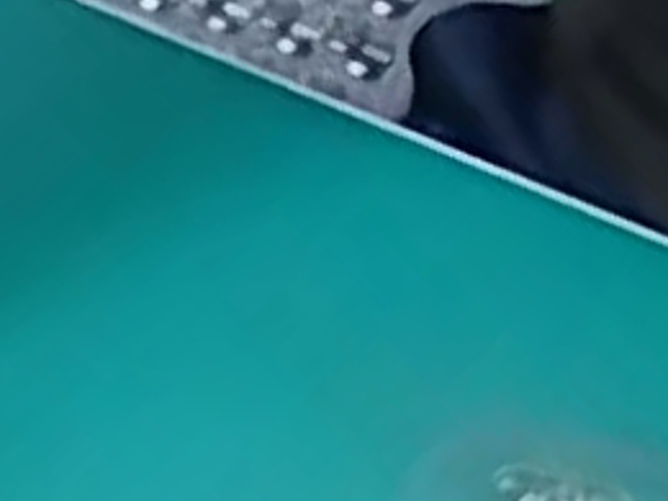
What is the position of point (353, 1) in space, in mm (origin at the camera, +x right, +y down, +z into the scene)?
(8, -106, 758)

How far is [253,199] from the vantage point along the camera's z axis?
37.7 centimetres

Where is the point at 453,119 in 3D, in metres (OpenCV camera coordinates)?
(0.035, -0.039, 0.527)

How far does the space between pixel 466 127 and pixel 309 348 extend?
0.547 feet

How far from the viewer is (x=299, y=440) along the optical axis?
0.371 meters

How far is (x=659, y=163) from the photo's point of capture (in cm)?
47.0

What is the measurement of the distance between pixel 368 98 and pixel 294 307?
0.372m

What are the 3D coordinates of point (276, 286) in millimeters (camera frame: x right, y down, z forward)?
(-12, 7, 376)

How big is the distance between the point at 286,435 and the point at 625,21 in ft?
0.607

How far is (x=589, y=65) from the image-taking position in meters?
0.493

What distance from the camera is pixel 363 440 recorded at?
0.367 metres

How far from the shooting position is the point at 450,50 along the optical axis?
52.3cm

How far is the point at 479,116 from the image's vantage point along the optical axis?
518 millimetres

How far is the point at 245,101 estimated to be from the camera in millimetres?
377

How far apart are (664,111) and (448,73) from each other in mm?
76

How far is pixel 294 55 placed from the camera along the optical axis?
2.461 feet
